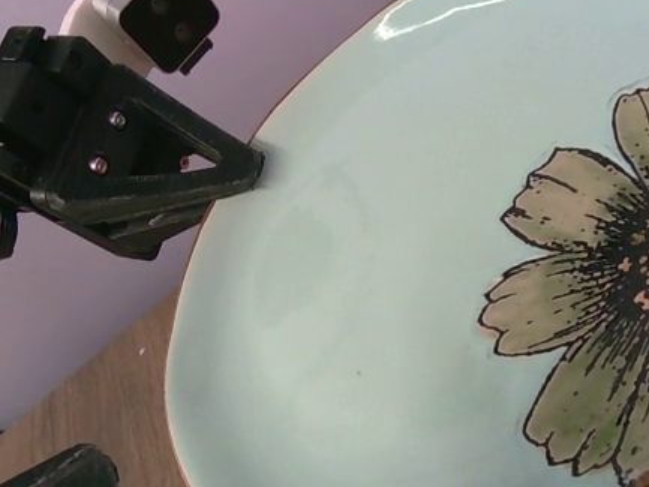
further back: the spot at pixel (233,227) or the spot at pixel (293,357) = spot at pixel (233,227)
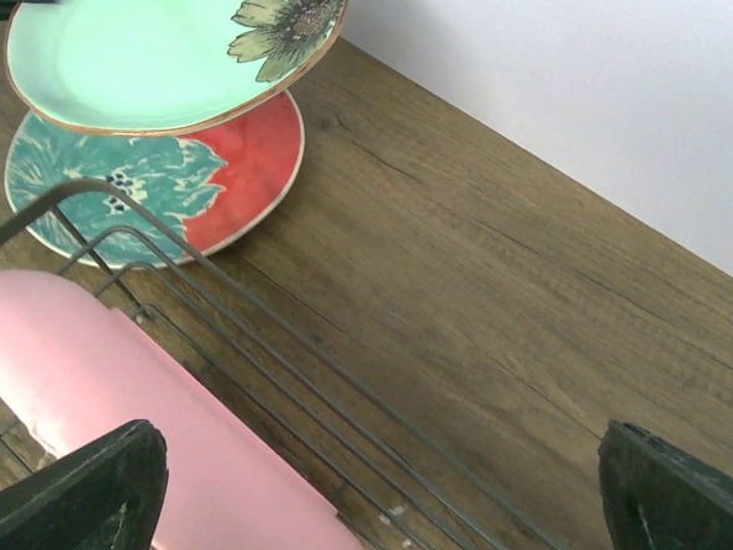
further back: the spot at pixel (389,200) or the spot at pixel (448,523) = spot at pixel (389,200)
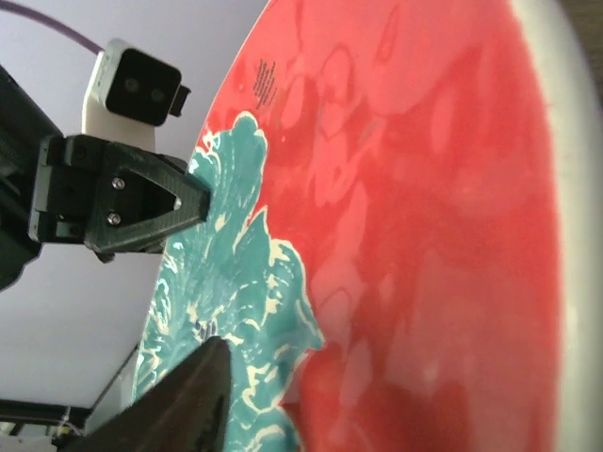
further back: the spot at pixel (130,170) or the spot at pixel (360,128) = spot at pixel (130,170)
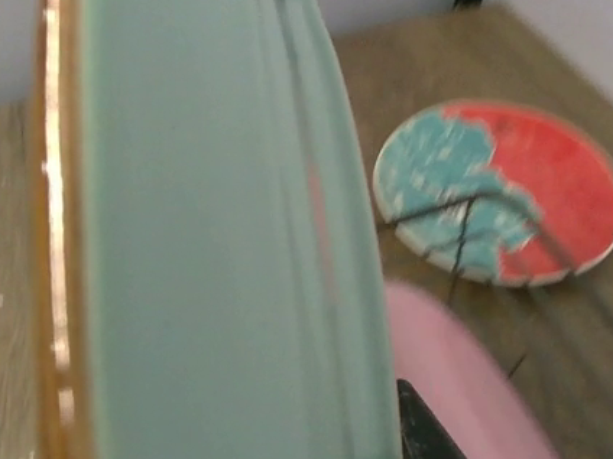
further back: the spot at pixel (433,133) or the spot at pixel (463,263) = spot at pixel (433,133)
